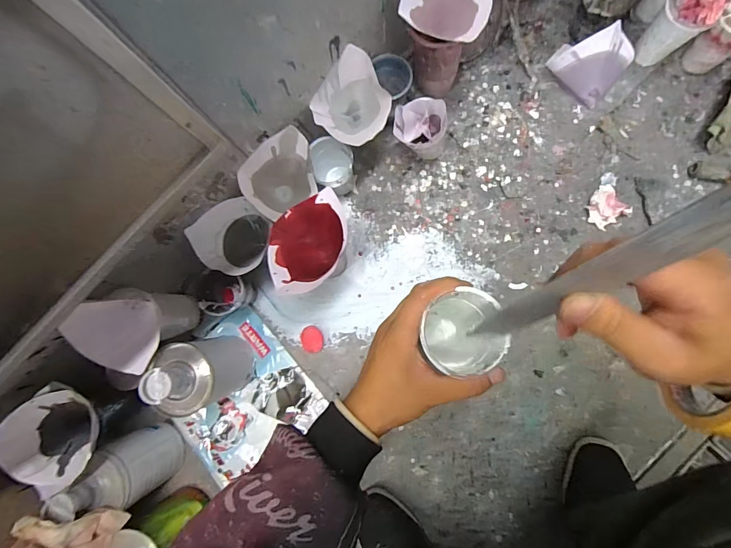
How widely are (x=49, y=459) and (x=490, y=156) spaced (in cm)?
77.7

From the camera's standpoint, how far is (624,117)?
0.621 meters

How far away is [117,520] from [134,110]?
20.44 inches

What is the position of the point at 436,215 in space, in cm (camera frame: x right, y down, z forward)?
(12.4, -10.2, 64.7)

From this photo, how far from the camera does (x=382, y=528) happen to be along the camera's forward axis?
1.897ft

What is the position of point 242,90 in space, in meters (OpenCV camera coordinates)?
(-0.143, -0.213, 0.435)

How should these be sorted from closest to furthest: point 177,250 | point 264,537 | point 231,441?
point 264,537
point 177,250
point 231,441

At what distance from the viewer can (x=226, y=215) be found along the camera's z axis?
56.8 cm

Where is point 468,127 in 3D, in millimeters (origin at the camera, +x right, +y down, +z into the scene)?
(177, -253, 644)

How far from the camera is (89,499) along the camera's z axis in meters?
0.483

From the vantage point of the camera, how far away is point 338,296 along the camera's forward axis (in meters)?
0.646

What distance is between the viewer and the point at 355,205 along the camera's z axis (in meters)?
0.662

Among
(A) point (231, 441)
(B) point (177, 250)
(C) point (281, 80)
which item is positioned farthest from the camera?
(A) point (231, 441)

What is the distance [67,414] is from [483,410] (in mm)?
615

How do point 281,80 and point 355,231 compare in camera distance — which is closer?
point 281,80

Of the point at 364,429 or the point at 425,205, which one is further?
the point at 425,205

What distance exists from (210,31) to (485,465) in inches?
26.72

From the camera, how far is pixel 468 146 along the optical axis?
64.3 centimetres

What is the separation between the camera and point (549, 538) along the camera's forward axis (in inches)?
22.92

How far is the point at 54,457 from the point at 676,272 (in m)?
0.678

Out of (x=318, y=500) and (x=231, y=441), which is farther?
(x=231, y=441)

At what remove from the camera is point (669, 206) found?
1.973 feet

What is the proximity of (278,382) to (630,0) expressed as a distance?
30.95 inches
